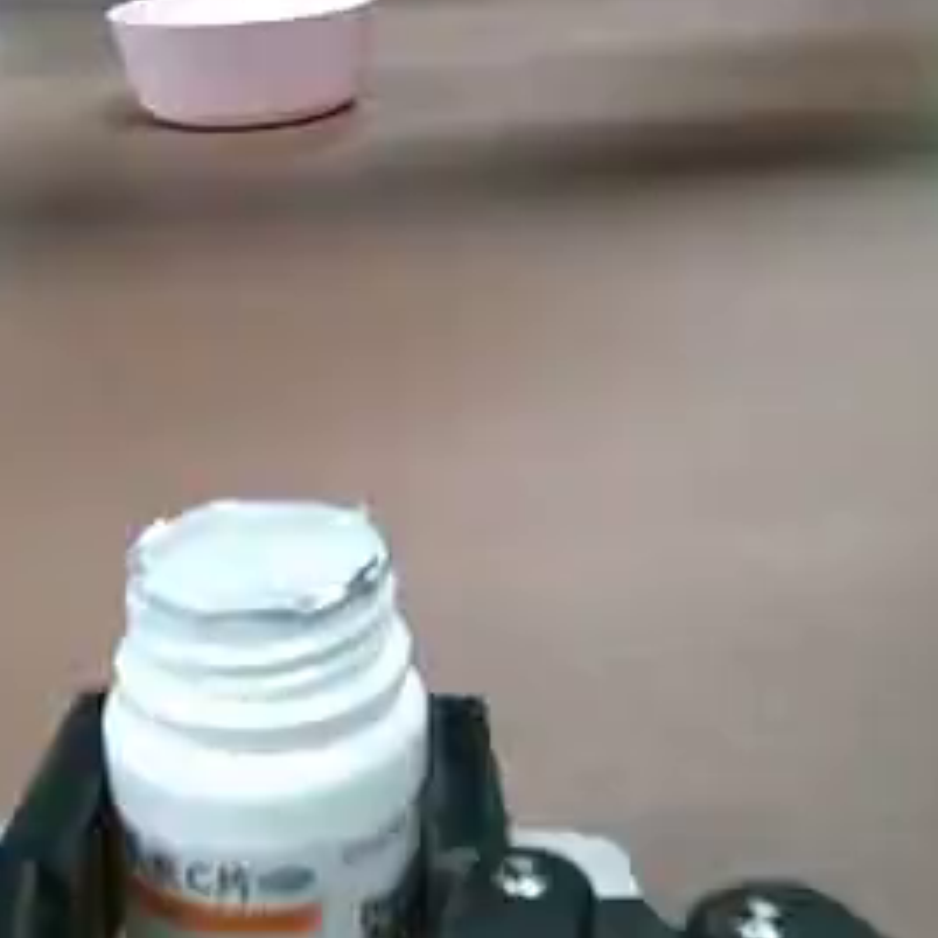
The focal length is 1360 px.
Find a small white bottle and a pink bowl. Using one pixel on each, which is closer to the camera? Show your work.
Small white bottle: pixel (267, 701), depth ≈ 12.4 cm
Pink bowl: pixel (222, 57), depth ≈ 56.4 cm
Compare the depths: 12.4 < 56.4
Answer: small white bottle
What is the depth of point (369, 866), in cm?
12.9
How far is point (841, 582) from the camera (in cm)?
22.9
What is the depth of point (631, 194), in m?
0.453
